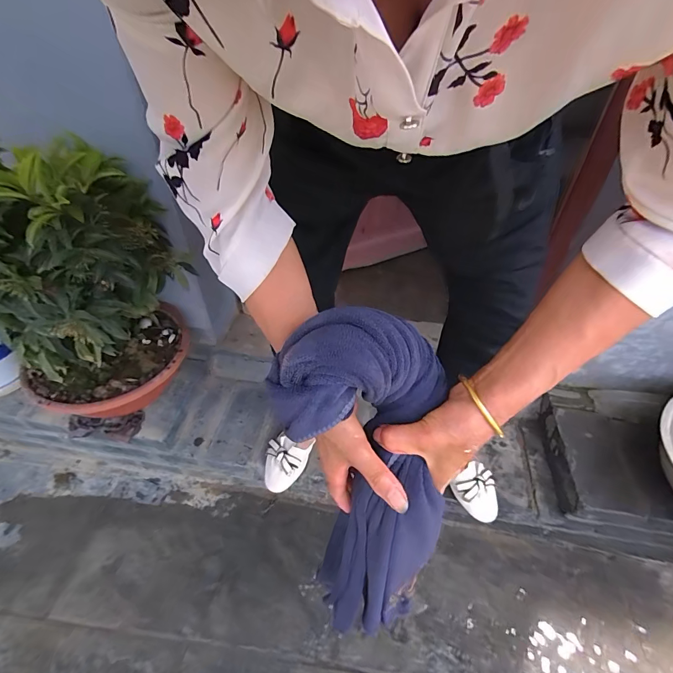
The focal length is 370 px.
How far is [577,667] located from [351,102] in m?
1.011

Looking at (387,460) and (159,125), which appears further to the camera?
(387,460)

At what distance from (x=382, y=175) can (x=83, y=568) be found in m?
1.027

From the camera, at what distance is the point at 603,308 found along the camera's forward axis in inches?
10.44

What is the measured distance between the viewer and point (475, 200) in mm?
469

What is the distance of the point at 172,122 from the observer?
0.259m

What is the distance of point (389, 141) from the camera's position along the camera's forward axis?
0.265 m

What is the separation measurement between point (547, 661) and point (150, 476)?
969 millimetres

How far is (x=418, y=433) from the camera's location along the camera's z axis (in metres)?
0.297

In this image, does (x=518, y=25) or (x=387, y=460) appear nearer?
(x=518, y=25)

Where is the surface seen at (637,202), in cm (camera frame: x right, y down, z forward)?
(20.7, -9.2, 25.1)

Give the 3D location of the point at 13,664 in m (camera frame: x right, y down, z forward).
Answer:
(-0.631, 0.641, 0.714)

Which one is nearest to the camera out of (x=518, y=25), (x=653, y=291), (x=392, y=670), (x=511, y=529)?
(x=518, y=25)

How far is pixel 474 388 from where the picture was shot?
30.3 cm

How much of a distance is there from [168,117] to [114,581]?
0.961 m

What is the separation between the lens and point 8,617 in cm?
76.2

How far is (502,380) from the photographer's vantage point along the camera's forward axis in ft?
0.961

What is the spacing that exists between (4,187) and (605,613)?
1.269 meters

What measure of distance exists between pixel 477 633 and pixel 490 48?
0.940m

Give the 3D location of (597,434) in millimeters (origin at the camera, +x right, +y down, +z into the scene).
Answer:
(596, 223, 835)

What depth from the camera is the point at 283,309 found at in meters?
0.334

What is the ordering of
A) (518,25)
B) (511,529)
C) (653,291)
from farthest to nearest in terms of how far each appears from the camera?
(511,529), (653,291), (518,25)

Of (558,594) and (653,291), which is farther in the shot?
(558,594)
